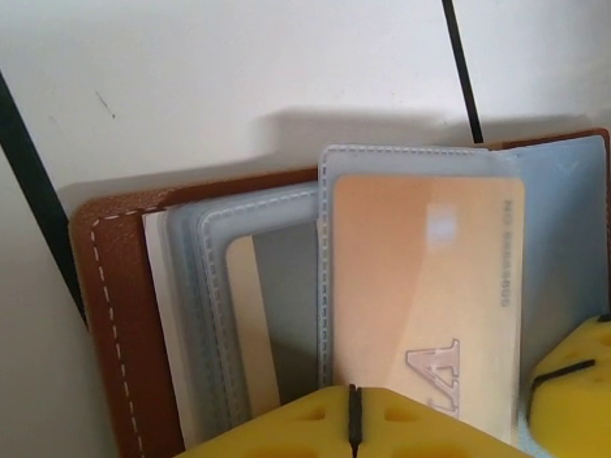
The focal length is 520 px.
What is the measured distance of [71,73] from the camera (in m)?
0.079

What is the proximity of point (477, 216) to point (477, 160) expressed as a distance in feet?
0.039

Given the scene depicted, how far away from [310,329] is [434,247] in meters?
0.030

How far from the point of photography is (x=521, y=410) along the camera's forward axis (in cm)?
12.6

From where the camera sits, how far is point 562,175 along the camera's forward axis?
0.437 feet

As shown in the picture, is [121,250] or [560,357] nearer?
[121,250]

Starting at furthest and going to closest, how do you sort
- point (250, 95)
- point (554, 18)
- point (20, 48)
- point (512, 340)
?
point (554, 18) > point (512, 340) > point (250, 95) > point (20, 48)

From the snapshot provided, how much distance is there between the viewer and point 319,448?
0.228 feet

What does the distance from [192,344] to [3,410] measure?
2.7cm

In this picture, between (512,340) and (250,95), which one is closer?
(250,95)

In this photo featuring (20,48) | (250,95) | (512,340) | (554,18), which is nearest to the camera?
(20,48)

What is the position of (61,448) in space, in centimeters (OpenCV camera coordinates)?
(-3.7, 3.3, 8.0)

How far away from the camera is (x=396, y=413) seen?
0.080m

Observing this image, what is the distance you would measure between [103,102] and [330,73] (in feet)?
0.147

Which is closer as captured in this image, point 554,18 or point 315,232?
point 315,232

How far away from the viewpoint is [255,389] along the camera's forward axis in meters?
0.091

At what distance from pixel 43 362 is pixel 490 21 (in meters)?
0.128

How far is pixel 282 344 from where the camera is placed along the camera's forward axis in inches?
3.68

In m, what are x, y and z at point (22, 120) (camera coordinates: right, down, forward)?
(-0.040, -0.015, 0.076)

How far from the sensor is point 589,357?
12.3 cm

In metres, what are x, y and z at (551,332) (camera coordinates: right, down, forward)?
(0.067, 0.028, 0.136)

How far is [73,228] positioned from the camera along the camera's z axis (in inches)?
3.08

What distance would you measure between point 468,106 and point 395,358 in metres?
0.069
